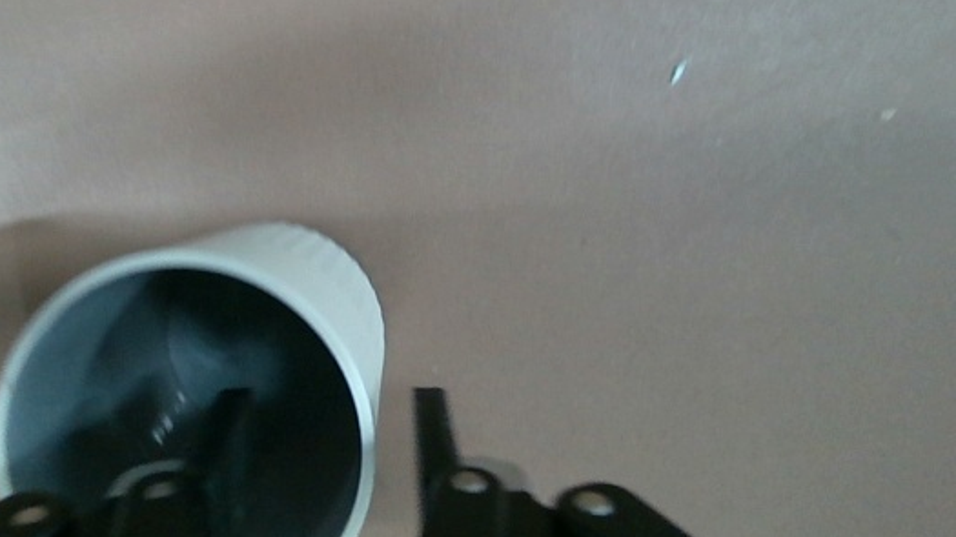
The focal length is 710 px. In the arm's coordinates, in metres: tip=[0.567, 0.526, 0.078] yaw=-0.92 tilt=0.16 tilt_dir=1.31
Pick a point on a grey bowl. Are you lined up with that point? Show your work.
Grey bowl: pixel (308, 399)
Where the gripper would land: (367, 341)
Gap right in the image ~ -0.017 m
Gap up in the image ~ -0.014 m
Image right, in the arm's axes = (cos(yaw), sin(yaw)) = (cos(-0.92), sin(-0.92)) = (0.606, -0.796)
Image up, in the arm's axes = (-sin(yaw), cos(yaw)) = (0.796, 0.606)
Move = gap right * image right + gap up * image up = -0.017 * (0.606, -0.796) + (-0.014) * (0.796, 0.606) = (-0.021, 0.005) m
Goal = tip + move = (0.567, 0.526) + (-0.021, 0.005) = (0.546, 0.531) m
Distance to move = sqrt((-0.021)**2 + 0.005**2) = 0.022 m
Lined up (within 0.02 m)? 0.022 >= 0.02, so no
